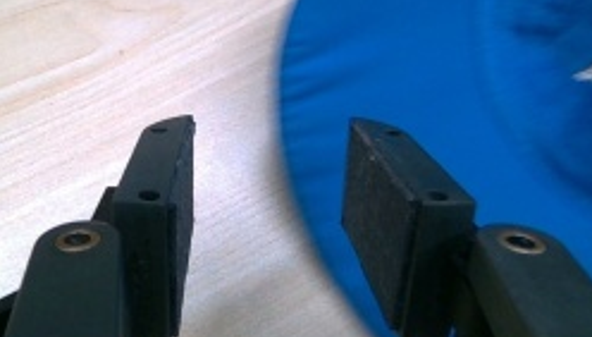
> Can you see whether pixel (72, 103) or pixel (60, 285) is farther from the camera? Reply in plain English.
Pixel (72, 103) is more distant.
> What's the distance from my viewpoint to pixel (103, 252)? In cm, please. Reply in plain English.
6.8 centimetres from the camera.
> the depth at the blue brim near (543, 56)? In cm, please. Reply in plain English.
Somewhere near 15.7 centimetres.
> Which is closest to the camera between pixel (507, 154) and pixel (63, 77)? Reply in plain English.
Pixel (507, 154) is the nearer one.
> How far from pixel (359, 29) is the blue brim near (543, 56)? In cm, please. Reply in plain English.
Roughly 5.8 centimetres in a straight line.
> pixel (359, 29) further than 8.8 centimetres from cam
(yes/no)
Yes
